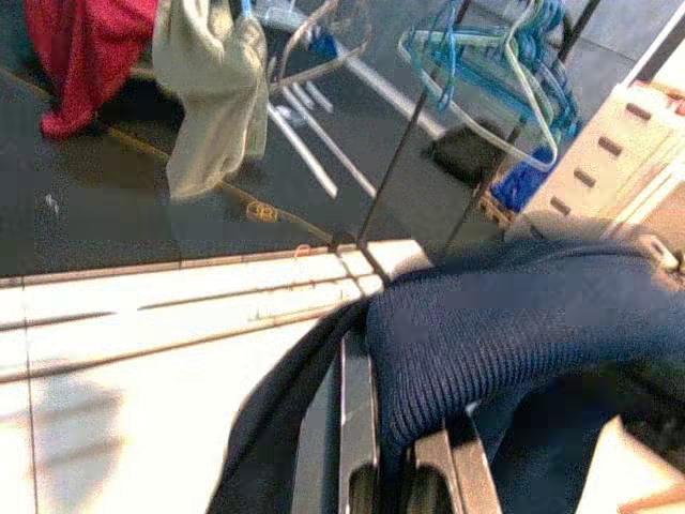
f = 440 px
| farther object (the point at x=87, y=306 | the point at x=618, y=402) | The point at x=87, y=306. |
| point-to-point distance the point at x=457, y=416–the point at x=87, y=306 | 104.4cm. |
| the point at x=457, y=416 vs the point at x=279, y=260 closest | The point at x=457, y=416. |
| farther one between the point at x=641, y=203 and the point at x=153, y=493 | The point at x=641, y=203. |
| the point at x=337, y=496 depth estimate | 6.0cm. |
